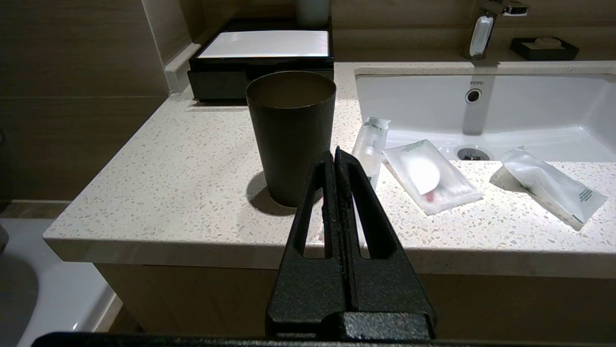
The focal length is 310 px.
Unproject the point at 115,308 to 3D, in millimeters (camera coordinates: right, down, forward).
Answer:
(-310, 208, 499)

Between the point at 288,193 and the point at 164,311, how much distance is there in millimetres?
264

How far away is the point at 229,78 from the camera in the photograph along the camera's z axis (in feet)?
1.587

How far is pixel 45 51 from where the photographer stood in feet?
1.744

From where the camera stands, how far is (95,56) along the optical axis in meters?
0.529

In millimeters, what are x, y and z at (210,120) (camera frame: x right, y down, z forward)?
(-143, -86, 457)

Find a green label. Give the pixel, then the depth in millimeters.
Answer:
(376,125), 431 millimeters

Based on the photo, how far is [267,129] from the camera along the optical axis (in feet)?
0.871

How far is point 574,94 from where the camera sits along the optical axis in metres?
0.612

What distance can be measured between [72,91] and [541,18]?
3.093ft

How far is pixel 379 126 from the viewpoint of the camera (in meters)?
0.426

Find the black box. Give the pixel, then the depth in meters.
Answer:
(263,52), 0.495 meters

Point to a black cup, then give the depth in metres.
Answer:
[292,134], 0.263 metres

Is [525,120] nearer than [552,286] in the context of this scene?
No

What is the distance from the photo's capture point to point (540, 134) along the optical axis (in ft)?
2.114

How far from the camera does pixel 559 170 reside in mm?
322

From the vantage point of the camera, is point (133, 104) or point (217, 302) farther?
point (133, 104)

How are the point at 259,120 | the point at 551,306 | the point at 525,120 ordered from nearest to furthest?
the point at 259,120 < the point at 551,306 < the point at 525,120

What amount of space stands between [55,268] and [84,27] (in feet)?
1.327

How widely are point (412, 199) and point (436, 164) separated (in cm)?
6.2
